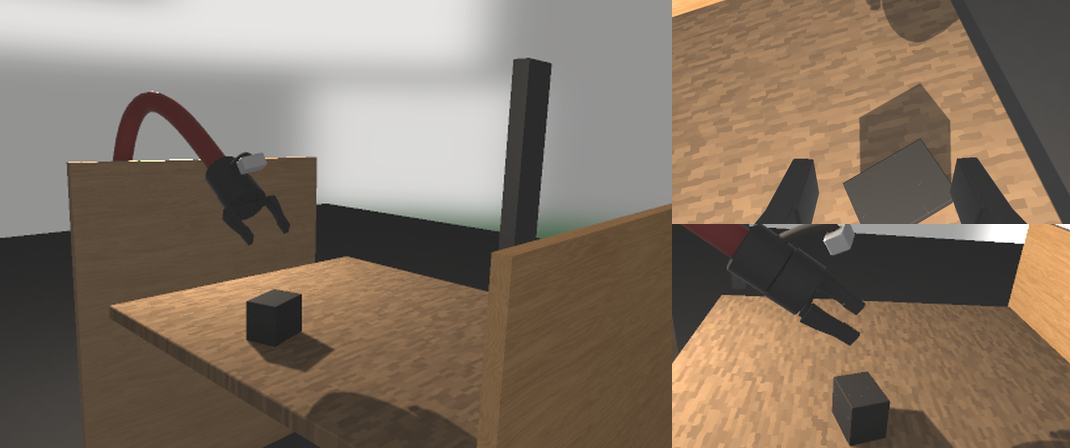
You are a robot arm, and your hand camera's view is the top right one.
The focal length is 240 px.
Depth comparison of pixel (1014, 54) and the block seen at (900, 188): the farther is pixel (1014, 54).
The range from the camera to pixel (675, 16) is 570 mm.
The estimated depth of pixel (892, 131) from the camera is 322 mm.
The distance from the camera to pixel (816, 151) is 333 mm.
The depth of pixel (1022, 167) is 270 mm.
